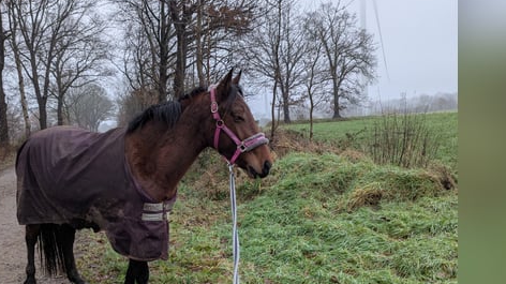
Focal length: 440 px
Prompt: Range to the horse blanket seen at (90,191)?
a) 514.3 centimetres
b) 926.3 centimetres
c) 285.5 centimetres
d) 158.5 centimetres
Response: c

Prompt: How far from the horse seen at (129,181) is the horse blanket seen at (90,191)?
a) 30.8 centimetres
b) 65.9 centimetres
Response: a

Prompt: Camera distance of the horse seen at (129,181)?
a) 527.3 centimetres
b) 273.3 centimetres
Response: b

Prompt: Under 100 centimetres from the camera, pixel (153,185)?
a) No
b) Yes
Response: a

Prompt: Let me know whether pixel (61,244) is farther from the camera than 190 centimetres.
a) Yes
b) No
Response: a

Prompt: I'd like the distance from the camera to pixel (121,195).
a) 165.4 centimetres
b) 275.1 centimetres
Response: b

